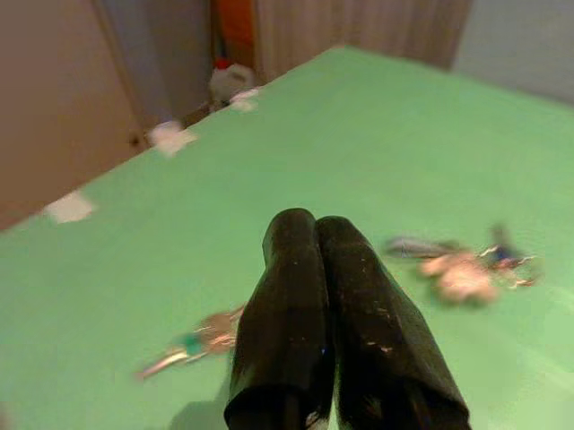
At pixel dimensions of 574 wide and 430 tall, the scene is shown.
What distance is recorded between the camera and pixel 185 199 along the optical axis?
32.9 centimetres

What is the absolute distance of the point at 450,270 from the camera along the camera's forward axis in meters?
0.25

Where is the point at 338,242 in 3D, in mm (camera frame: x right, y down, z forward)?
(11, 7, 77)

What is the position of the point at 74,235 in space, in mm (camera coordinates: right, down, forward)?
(-172, 22, 299)

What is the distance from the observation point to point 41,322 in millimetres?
242

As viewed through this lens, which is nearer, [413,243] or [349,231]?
[349,231]

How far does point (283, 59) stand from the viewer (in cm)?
90.4

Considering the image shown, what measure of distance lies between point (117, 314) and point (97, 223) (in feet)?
0.32

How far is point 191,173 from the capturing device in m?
0.36

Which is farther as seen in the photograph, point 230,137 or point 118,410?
point 230,137

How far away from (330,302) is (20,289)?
11.11 inches

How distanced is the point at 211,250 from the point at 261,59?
0.78m

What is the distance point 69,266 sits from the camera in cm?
27.5

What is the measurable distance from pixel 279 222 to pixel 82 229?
273mm

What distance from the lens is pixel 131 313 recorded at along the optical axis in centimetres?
24.4

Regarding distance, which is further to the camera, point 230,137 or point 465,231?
point 230,137

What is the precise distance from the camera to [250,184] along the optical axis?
34.2 cm
